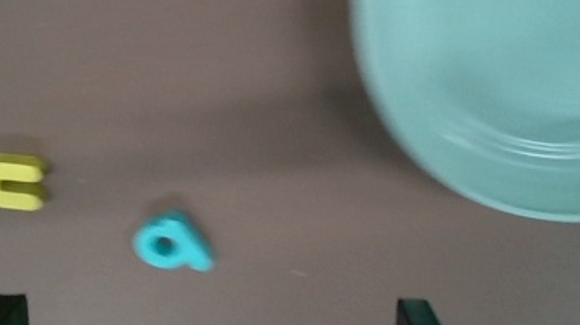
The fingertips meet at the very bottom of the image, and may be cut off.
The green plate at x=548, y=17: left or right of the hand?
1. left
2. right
2.
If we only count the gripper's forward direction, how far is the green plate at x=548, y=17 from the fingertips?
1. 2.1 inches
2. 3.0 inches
2.
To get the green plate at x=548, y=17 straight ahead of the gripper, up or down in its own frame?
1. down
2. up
2.
